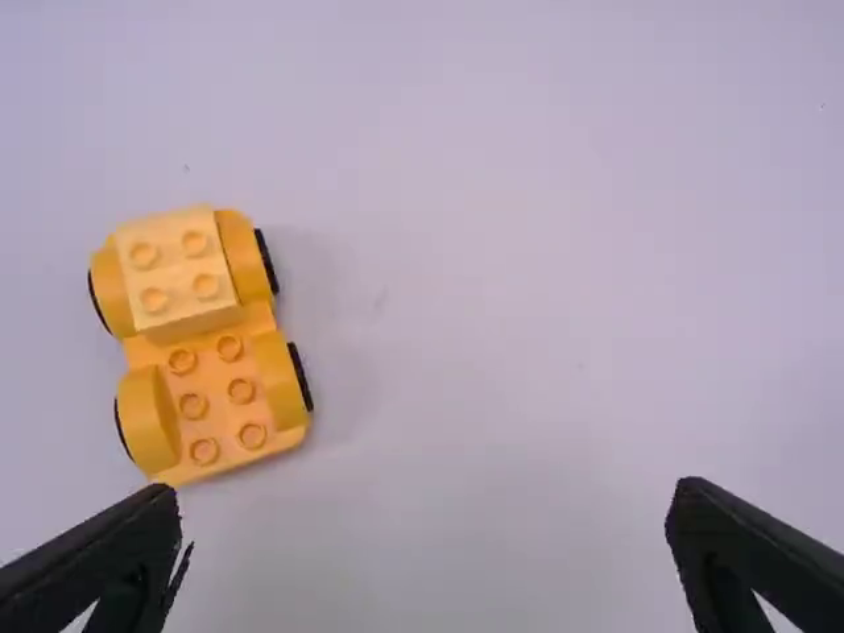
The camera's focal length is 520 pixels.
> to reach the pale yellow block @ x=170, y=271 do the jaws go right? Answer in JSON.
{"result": false}
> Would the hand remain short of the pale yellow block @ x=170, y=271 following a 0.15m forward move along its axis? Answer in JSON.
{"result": false}
